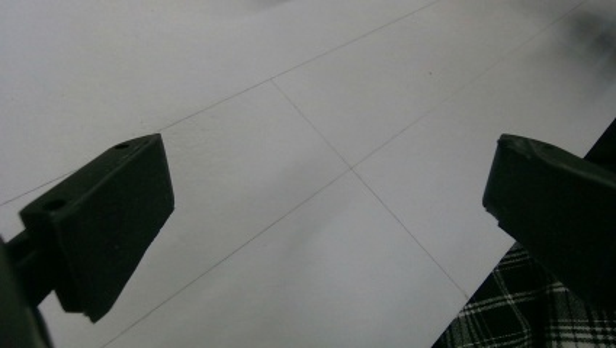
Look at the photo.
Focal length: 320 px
The plaid sleeve seen at 525,305 sits 25.6 cm from the camera.
Between point 398,331 and point 491,110, the one more in the foreground is point 398,331.
Out of point 208,224 and point 539,212, the one further from the camera is point 208,224.
Straight-line distance, point 263,222 to the plaid sleeve seen at 525,305: 22.9 cm.
The difference in camera distance, point 484,179 minus point 263,222, is 4.7 cm.
The 3D distance between point 208,224 and point 491,110 comes to 24.6 cm.
